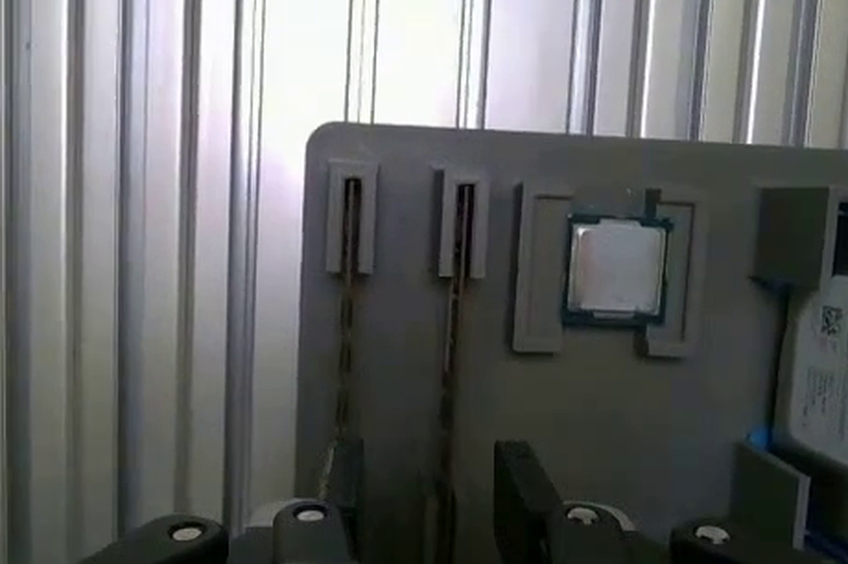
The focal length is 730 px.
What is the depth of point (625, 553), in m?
0.101
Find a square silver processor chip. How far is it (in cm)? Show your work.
Position in the image: (616, 253)
Edges: (613, 317), (619, 220)
Apparent size = √((619 - 613)² + (317 - 220)²) = 97 px
Actual size ≈ 3.3 cm
Depth = focal length · actual size / apparent size = 730 · 3.3 / 97 = 24.8 cm
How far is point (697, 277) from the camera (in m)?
0.247
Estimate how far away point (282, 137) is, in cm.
25.3
